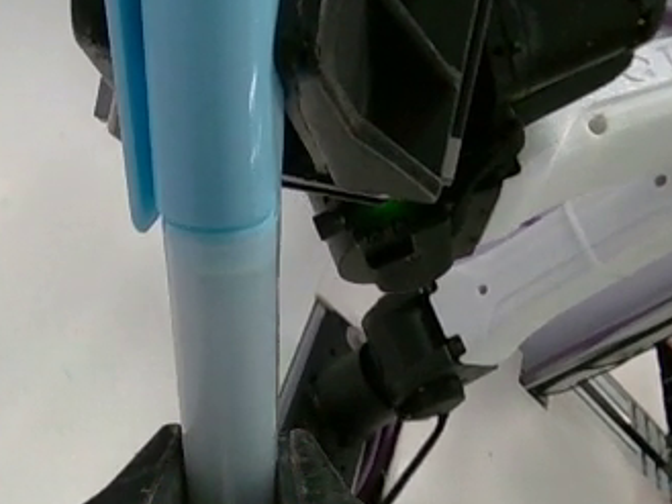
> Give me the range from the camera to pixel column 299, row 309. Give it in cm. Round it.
68 centimetres
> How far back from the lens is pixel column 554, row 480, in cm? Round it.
82 centimetres
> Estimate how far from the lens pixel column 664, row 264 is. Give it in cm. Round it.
78 centimetres
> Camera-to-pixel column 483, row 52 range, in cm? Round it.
25 centimetres
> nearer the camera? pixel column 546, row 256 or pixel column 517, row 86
Pixel column 517, row 86
